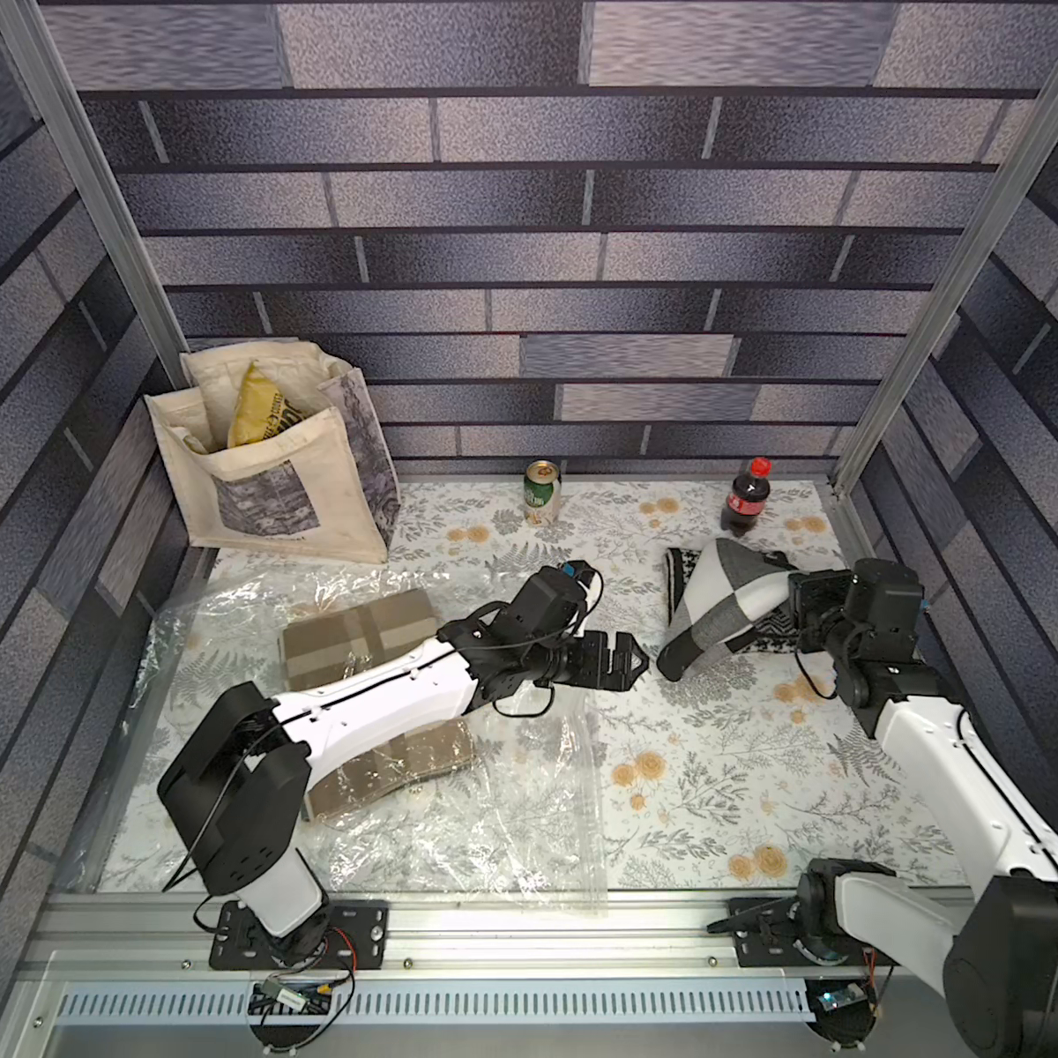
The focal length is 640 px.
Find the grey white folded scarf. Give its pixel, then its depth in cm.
(734, 590), 89.4 cm
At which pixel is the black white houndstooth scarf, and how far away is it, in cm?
(772, 638), 98.5 cm
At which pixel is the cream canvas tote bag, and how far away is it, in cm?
(327, 488), 101.1 cm
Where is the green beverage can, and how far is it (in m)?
(542, 480), 1.085 m
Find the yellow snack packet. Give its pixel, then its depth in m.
(262, 413), 0.996 m
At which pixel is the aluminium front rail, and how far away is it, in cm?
(545, 939), 77.7 cm
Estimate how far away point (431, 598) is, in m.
1.05
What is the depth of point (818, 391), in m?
1.13
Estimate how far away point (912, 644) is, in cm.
63.2
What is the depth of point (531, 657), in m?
0.68
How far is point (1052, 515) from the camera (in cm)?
79.2
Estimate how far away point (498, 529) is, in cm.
116.0
